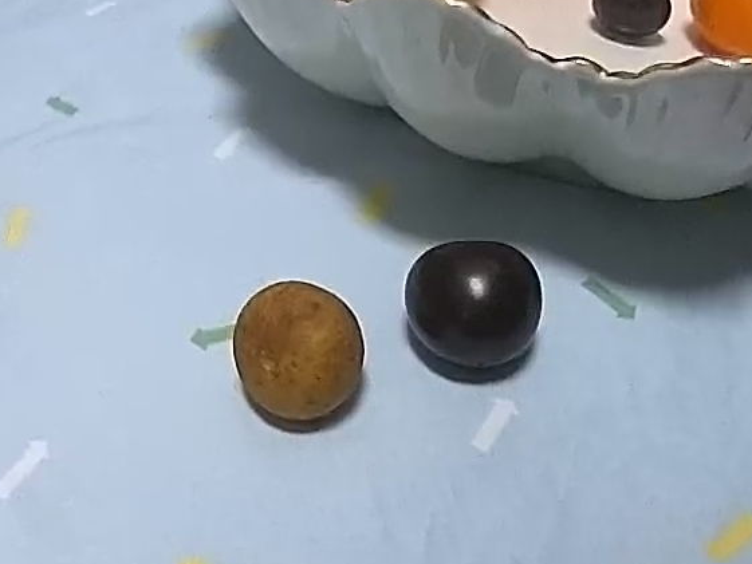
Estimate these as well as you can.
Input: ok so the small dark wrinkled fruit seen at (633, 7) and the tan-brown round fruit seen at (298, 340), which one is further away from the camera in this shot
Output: The small dark wrinkled fruit
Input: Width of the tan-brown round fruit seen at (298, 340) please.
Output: 2.5 cm
